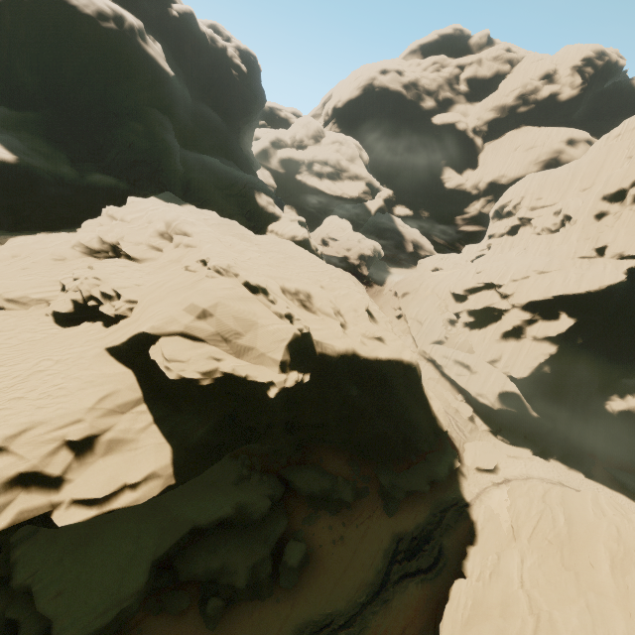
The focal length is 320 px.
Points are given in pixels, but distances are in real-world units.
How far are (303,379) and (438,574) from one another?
1858cm

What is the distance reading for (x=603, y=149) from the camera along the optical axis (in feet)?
168

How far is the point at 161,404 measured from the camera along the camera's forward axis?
14.4 m

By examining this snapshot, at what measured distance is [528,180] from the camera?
57.9m

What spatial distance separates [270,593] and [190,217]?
28.6 meters

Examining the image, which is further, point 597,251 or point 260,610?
point 597,251

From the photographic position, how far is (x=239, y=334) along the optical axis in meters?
16.4

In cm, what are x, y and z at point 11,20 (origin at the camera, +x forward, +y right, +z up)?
(2981, -2874, 2790)

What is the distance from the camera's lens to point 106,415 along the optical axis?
39.9ft

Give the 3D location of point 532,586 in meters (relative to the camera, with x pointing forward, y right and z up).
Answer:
(17.78, 12.03, -15.09)

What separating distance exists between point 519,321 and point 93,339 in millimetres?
41699

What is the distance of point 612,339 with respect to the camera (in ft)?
111

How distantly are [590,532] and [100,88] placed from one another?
56599mm

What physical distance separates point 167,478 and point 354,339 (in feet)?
50.8

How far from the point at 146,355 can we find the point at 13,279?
10.9 meters

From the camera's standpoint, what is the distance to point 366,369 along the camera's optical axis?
79.6 ft

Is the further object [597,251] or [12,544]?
[597,251]

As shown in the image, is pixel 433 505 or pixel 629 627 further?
pixel 433 505

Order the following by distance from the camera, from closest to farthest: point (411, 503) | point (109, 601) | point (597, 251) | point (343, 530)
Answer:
point (109, 601), point (343, 530), point (411, 503), point (597, 251)

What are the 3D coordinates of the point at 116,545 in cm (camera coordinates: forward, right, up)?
(1842, -1166, -1321)

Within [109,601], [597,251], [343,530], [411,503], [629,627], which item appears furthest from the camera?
[597,251]

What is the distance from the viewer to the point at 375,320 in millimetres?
30156

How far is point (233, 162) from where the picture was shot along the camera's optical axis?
55.9 m
